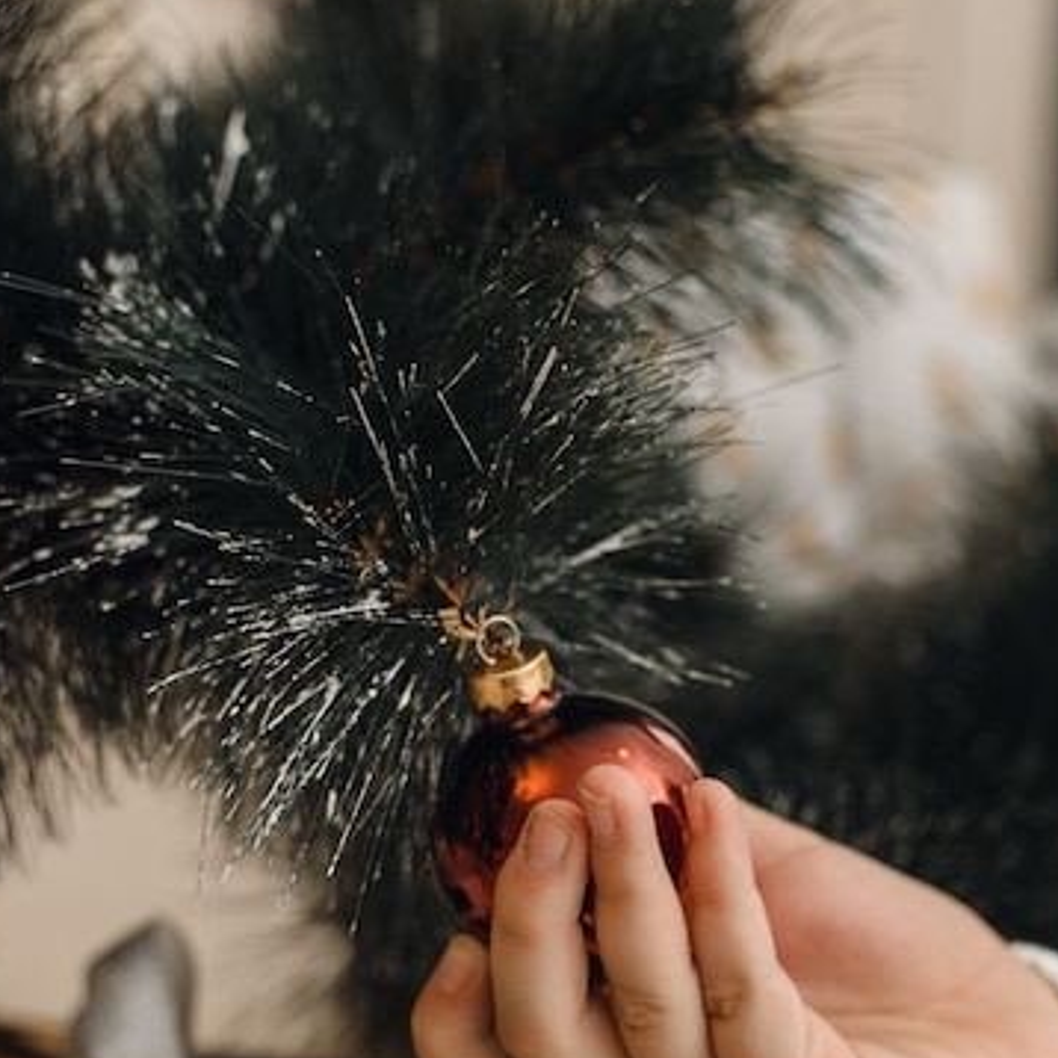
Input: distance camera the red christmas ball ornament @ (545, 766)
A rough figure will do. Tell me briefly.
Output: The camera is separated from the red christmas ball ornament @ (545, 766) by 45cm.
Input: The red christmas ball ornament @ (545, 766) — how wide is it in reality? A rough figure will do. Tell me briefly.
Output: A gripper closing on the red christmas ball ornament @ (545, 766) needs an opening of about 4cm.
